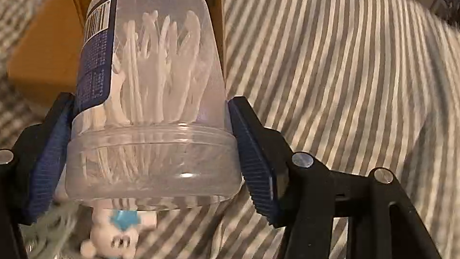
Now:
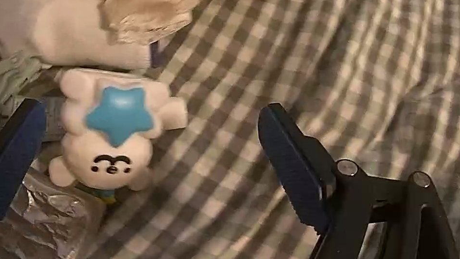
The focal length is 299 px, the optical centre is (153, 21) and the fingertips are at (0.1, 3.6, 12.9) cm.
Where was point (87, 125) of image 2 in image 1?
[110, 221]
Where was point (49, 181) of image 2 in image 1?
[79, 253]
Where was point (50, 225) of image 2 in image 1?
out of view
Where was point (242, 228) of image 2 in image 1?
out of view
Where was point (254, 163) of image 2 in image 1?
[197, 246]
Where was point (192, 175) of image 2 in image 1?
[160, 252]
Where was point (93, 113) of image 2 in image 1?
[113, 217]
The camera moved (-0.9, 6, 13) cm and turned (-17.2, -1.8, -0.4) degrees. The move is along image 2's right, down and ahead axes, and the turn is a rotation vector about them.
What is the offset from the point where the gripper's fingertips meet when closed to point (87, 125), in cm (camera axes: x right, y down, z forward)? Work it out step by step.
Match in image 1: (110, 221)
Lens distortion: too large to triangulate
Depth: about 13.0 cm
Right of the camera: about -3.0 cm
Down from the camera: about 4.8 cm
Offset = (right, down, depth) - fingertips = (-3.0, 4.8, 13.0) - (0.1, 3.6, 12.9) = (-3.1, 1.2, 0.1) cm
Would the fingertips close on that exact spot? maybe
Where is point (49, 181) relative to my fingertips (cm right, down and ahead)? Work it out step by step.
Match in image 1: (79, 253)
Lens distortion: too large to triangulate
Depth: about 14.7 cm
Right of the camera: about -6.0 cm
Down from the camera: about 9.2 cm
Offset = (right, down, depth) - fingertips = (-6.0, 9.2, 14.7) - (0.1, 3.6, 12.9) = (-6.1, 5.6, 1.8) cm
Would the fingertips close on that exact spot? no
